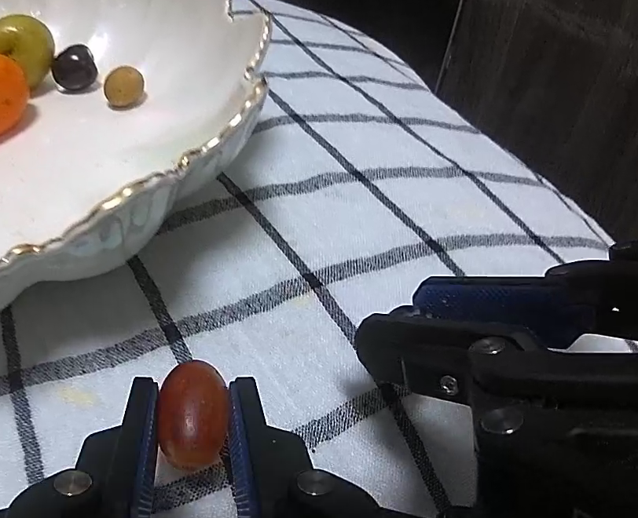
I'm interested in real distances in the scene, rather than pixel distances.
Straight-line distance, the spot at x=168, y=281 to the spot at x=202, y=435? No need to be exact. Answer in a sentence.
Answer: The 3D distance between the spot at x=168, y=281 and the spot at x=202, y=435 comes to 9 cm.
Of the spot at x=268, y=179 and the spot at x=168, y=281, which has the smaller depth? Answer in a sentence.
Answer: In the comparison between the spot at x=268, y=179 and the spot at x=168, y=281, the closer to the camera is the spot at x=168, y=281.
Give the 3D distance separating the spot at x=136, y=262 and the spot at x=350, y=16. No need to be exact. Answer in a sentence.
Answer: The straight-line distance between the spot at x=136, y=262 and the spot at x=350, y=16 is 46 cm.
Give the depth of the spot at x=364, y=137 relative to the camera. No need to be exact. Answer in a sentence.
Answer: The scene depth at the spot at x=364, y=137 is 26 cm.
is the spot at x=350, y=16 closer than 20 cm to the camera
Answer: No
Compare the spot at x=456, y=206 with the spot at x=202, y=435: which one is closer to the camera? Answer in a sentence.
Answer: Of the two, the spot at x=456, y=206 and the spot at x=202, y=435, the one nearest the camera is the spot at x=202, y=435.
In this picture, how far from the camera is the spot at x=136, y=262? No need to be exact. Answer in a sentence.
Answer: The distance between the camera and the spot at x=136, y=262 comes out to 18 cm.
